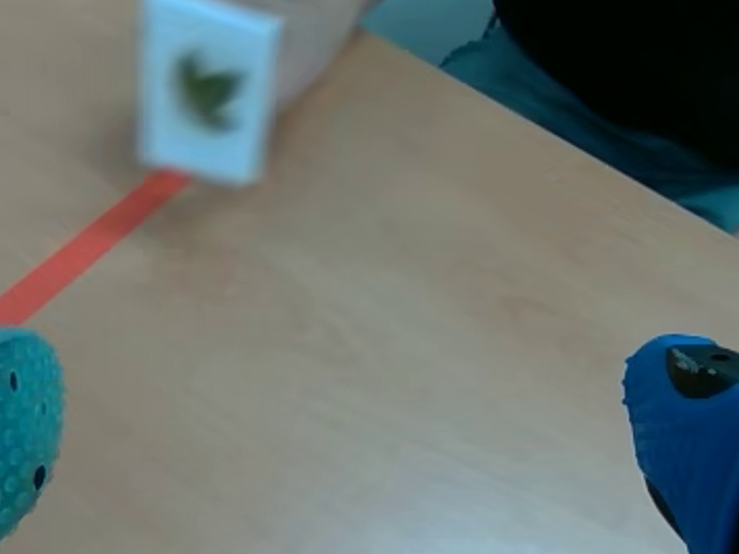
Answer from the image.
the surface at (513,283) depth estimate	540 millimetres
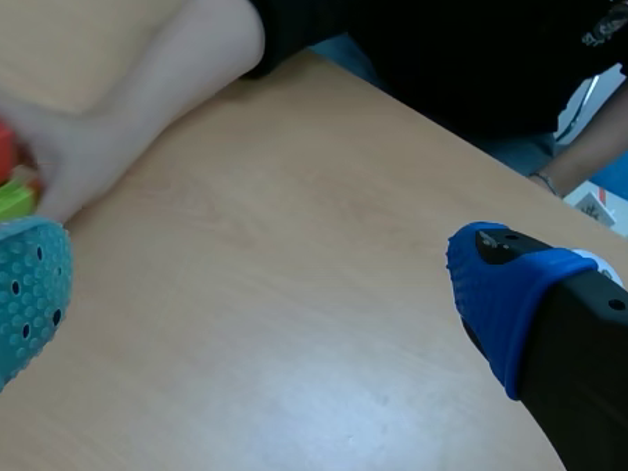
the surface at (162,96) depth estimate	449 millimetres
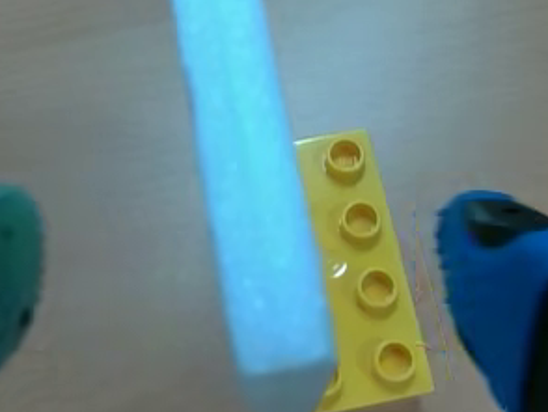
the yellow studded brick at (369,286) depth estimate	161 millimetres
